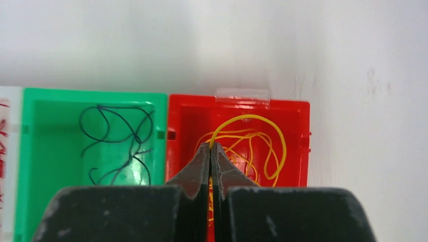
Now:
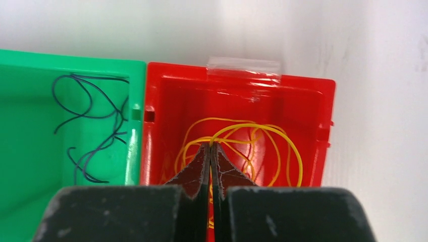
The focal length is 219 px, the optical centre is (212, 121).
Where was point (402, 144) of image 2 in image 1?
[367, 150]
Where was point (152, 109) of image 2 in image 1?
[172, 129]
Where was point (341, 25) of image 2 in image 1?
[310, 60]
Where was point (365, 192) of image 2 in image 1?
hidden
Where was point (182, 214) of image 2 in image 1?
on the gripper
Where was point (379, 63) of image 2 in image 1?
[342, 87]
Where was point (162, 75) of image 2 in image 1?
[181, 104]
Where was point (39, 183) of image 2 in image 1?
hidden
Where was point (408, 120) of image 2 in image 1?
[368, 131]
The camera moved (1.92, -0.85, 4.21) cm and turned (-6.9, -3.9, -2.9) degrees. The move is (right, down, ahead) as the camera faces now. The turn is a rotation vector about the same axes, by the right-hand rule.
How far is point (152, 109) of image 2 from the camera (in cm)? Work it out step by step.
Same point in image 1: (172, 129)
Lens distortion: small
With the camera's turn undone = (172, 129) rotated by (6.9, 3.9, 2.9) degrees = (187, 101)
Shift in x = 187 - 152 = 35 px
Pixels from centre = 187 - 212 = -25 px
Depth = (focal length * move right - pixels from centre * move ahead) / shift = (219 * 1.92 - (-25) * 4.21) / 35 = (420.48 - (-105.25)) / 35 = 525.73 / 35 = 15.0 cm
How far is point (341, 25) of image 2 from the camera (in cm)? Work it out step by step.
Same point in image 1: (310, 60)
Lens distortion: small
With the camera's turn undone = (310, 60) rotated by (6.9, 3.9, 2.9) degrees = (337, 34)
Shift in y = 34 - 25 = 9 px, too small to triangulate
Depth by eye ~ 20.5 cm
